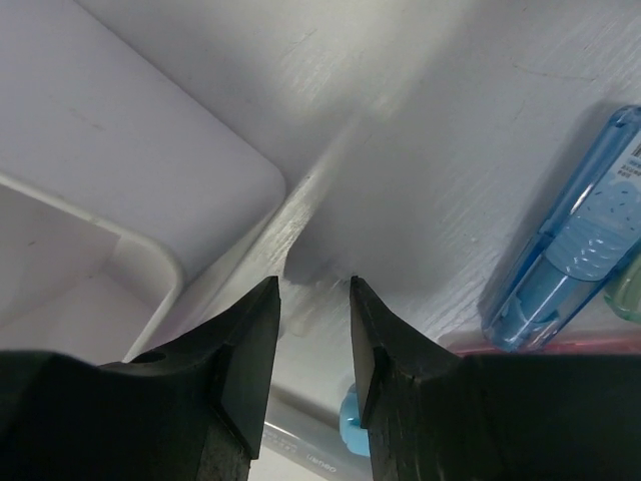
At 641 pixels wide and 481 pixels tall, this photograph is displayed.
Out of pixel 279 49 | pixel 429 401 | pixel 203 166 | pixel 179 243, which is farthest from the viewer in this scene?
pixel 279 49

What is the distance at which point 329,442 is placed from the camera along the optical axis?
0.169 m

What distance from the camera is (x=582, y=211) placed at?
109mm

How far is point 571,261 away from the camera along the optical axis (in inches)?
4.49

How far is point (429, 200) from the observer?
131 mm

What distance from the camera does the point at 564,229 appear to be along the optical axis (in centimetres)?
11.2

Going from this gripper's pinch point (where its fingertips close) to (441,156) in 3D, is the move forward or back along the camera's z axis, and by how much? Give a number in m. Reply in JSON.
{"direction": "back", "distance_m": 0.025}

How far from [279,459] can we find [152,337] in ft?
0.454

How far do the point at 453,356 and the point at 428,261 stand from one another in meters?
0.063

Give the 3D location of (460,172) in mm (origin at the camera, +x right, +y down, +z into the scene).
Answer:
(42, -21, 125)

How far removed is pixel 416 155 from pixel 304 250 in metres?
0.053

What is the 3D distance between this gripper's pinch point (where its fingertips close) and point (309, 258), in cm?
1.1

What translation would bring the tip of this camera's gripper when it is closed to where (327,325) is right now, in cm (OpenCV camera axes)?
(0.5, 1.6, 1.0)

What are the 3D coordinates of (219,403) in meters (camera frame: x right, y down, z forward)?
(-0.021, 0.032, 0.076)

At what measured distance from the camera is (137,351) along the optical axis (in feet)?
0.297

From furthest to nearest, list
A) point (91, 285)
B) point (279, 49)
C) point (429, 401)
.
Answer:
1. point (91, 285)
2. point (279, 49)
3. point (429, 401)

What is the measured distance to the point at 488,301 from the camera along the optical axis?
0.138 metres

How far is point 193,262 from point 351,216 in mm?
69

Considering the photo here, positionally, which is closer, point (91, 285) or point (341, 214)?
point (341, 214)

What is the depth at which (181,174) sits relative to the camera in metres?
0.095

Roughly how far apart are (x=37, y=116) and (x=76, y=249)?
0.073m

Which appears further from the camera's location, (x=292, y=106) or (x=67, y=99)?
(x=292, y=106)

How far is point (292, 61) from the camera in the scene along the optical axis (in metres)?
0.125

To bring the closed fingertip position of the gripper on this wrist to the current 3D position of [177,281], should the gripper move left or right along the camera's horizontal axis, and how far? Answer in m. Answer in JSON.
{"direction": "left", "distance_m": 0.025}

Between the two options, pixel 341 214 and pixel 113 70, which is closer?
pixel 113 70

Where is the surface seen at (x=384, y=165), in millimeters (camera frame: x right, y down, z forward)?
(18, -24, 130)

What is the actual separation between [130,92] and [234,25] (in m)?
0.041
